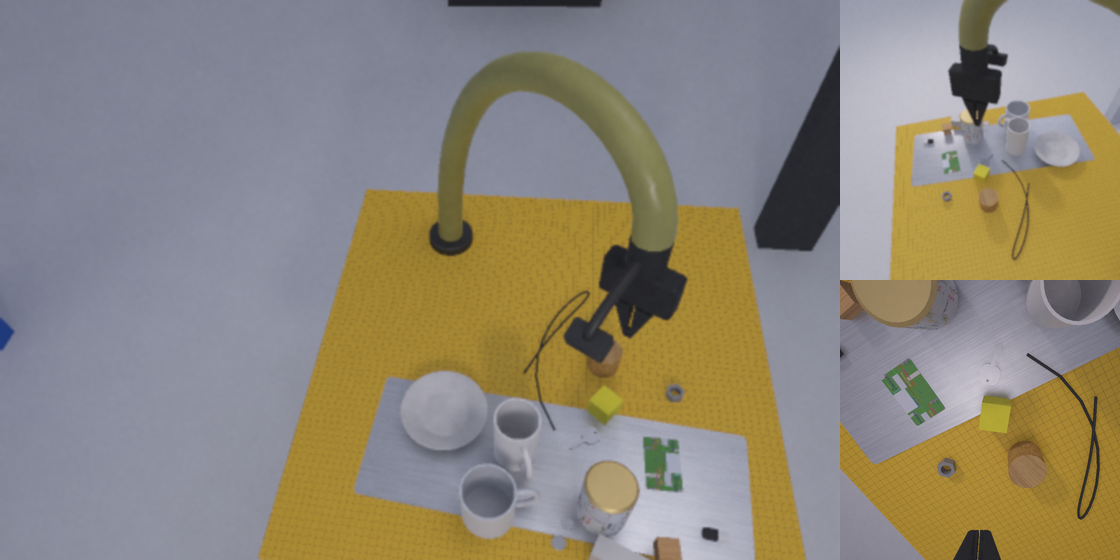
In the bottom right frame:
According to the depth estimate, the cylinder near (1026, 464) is 12.6 inches from the camera.
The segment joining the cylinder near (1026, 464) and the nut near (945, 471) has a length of 5.3 inches.
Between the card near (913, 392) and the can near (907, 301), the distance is 6.2 inches.
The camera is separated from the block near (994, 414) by 12.1 inches.
